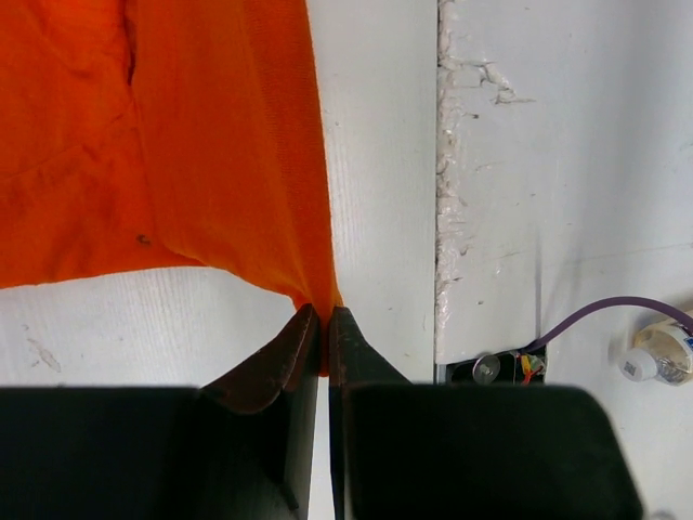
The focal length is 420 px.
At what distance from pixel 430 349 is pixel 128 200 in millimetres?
262

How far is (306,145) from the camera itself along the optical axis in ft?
0.393

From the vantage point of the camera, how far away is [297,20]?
10.9cm

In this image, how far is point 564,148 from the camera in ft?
1.195

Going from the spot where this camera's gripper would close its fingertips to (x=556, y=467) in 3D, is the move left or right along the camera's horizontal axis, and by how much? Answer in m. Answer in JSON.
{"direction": "right", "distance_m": 0.021}

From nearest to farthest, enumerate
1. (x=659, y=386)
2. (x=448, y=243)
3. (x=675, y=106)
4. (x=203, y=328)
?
(x=203, y=328) → (x=448, y=243) → (x=675, y=106) → (x=659, y=386)

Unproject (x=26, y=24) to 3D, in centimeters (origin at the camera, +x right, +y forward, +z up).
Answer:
(-16.6, 22.0, 12.7)

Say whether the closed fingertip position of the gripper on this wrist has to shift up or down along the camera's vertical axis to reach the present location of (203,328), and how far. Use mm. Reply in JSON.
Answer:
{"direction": "down", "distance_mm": 27}

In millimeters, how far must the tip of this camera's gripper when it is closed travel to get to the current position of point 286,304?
171

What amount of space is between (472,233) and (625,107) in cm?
18.5

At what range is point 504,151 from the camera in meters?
0.345

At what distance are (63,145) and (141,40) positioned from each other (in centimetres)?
7.5

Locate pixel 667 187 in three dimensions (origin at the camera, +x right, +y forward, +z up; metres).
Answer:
(0.324, 0.416, 0.079)

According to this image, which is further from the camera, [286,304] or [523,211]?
[523,211]

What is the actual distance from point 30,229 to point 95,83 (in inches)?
3.63

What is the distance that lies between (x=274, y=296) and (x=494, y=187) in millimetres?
200

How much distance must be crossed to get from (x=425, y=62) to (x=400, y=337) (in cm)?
21.5

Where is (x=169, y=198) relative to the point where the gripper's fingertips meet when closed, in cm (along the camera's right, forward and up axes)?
(-9.8, 10.3, 5.8)

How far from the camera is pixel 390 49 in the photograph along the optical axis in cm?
29.7

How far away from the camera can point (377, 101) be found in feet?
0.994

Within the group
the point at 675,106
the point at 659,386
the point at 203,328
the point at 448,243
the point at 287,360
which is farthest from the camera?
the point at 659,386

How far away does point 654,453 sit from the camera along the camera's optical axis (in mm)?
32

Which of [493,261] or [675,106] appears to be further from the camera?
[675,106]

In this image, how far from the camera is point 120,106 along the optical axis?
9.54 inches

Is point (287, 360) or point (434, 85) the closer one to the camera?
point (287, 360)

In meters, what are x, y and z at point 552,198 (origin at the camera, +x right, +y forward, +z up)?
(0.187, 0.372, 0.060)

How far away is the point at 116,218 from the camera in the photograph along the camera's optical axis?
0.261 metres
